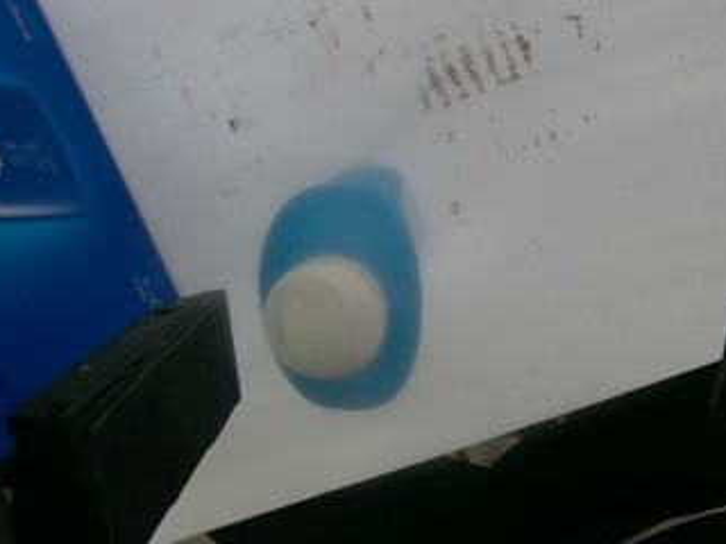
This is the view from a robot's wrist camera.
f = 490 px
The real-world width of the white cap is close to 32 millimeters.
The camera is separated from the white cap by 126 millimeters.
